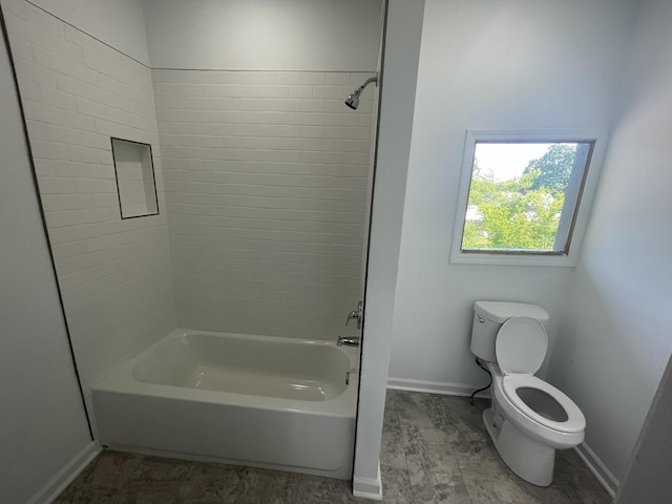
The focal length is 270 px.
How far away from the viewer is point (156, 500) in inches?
51.9

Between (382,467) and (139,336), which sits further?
(139,336)

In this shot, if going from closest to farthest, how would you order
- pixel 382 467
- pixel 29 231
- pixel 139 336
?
pixel 29 231 → pixel 382 467 → pixel 139 336

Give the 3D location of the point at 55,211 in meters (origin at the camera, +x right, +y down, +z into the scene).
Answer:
(-1.31, -0.19, 1.28)

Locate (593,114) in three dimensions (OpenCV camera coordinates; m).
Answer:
(1.48, -0.79, 1.58)

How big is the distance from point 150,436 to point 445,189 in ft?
7.33

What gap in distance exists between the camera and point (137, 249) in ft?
5.75

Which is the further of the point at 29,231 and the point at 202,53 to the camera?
the point at 202,53

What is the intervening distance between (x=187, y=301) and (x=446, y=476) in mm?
2055

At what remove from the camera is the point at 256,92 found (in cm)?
176

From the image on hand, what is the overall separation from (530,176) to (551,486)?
175 centimetres

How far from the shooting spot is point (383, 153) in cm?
95

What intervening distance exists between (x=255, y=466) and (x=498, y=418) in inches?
57.7

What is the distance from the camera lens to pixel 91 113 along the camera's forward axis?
142 centimetres

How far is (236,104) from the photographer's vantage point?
179 centimetres

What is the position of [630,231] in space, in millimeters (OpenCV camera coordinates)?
(1550, -108, 1446)

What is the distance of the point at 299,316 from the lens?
210 cm

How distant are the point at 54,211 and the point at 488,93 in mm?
2349

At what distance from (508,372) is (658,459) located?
1.59 meters

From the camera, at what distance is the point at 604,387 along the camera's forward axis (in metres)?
1.55

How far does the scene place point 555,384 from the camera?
1.91 m

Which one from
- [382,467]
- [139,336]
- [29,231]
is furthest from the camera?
[139,336]

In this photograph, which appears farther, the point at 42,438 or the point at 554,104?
the point at 554,104
